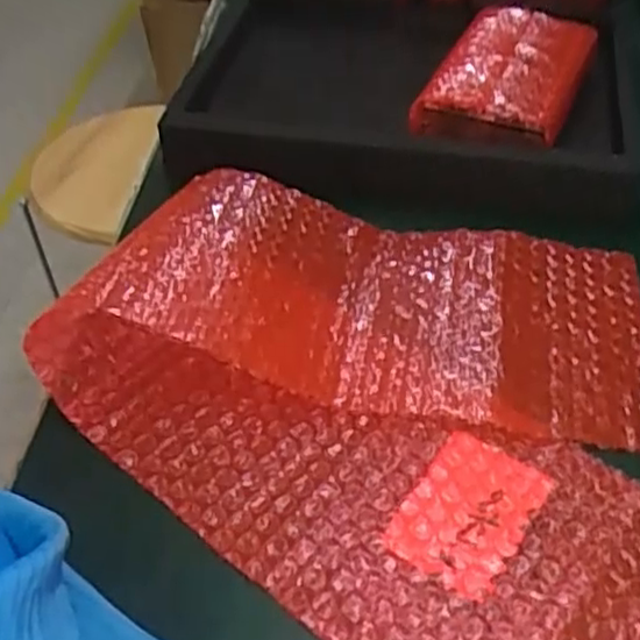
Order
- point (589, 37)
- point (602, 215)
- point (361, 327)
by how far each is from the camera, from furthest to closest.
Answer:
point (589, 37), point (602, 215), point (361, 327)

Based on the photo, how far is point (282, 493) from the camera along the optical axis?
0.337 meters

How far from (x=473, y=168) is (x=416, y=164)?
3.5cm

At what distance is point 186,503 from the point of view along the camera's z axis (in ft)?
1.106

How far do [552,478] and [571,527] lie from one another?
2.6 centimetres

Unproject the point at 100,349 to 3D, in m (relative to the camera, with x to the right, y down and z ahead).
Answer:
(-0.110, 0.015, 0.397)

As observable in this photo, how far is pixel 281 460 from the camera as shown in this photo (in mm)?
351

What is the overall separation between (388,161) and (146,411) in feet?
0.688

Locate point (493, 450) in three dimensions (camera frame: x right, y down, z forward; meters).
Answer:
(0.079, 0.059, 0.350)

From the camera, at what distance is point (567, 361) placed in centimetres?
38.3

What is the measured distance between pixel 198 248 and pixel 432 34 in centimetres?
41.7

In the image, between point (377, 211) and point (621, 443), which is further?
point (377, 211)

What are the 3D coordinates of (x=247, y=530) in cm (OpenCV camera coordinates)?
(-3.1, 8.8, 32.6)

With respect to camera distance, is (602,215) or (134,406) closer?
(134,406)

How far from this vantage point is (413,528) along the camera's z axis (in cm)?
32.4

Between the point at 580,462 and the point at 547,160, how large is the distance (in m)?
0.205

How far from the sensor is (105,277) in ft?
1.206

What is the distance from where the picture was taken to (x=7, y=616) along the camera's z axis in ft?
0.731

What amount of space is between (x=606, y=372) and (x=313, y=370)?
0.144 meters

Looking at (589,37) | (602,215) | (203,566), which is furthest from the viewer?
(589,37)

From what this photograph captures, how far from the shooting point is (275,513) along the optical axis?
13.01 inches

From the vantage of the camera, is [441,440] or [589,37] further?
[589,37]

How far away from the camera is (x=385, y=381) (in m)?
0.375
